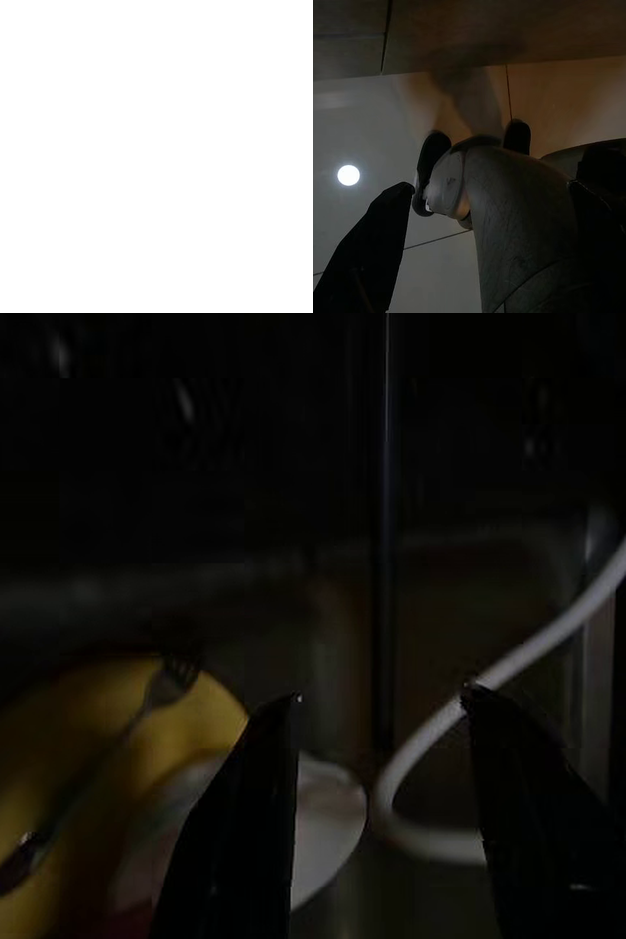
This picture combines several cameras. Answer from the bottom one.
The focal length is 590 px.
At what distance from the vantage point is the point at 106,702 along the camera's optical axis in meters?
0.235

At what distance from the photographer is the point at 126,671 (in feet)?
0.797

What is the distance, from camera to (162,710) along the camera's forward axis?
25.1 centimetres

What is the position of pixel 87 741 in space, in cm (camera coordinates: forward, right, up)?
(23.1, -8.7, -4.5)

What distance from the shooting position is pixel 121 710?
24.0cm

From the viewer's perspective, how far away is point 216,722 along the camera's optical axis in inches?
10.44

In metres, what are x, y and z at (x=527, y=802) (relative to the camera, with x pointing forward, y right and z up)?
(0.078, 0.029, -0.024)

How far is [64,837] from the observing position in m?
0.220

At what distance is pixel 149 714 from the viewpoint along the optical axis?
24.8cm

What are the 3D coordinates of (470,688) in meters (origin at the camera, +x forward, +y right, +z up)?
(0.106, 0.029, -0.011)

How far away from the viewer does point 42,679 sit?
22.8 cm

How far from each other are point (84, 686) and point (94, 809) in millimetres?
47

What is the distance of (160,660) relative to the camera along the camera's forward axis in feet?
0.818
